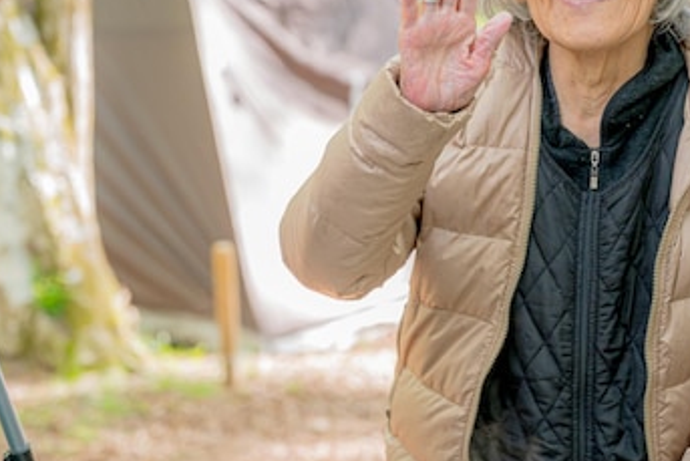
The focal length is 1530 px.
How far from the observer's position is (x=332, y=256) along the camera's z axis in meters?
2.09

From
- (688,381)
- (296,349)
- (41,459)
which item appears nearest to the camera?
(688,381)

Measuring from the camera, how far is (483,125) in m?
2.20

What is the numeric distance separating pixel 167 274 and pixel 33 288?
108 cm

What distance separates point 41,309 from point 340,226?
570 centimetres

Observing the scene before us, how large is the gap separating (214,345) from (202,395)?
102 cm

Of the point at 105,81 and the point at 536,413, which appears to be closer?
the point at 536,413

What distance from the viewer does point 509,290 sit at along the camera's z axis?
213cm

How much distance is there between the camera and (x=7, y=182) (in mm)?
7394

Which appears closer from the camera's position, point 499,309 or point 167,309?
point 499,309

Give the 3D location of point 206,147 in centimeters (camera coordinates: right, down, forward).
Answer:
(-74, -44, 812)

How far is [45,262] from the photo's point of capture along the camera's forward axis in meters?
7.52

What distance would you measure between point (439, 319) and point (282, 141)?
20.3 feet

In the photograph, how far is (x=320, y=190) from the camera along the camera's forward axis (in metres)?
2.05

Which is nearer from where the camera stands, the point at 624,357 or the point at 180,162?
the point at 624,357

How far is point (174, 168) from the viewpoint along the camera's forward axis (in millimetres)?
8331

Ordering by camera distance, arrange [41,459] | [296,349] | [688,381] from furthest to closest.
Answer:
[296,349] → [41,459] → [688,381]

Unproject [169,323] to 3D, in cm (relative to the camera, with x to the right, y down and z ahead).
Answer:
(-97, 51, 850)

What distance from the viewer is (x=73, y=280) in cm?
751

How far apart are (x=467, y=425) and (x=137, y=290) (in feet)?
21.9

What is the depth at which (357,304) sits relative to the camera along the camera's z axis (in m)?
8.35

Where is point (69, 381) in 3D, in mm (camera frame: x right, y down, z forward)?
(-1341, 733, 7453)

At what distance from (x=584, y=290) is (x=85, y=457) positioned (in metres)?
4.65
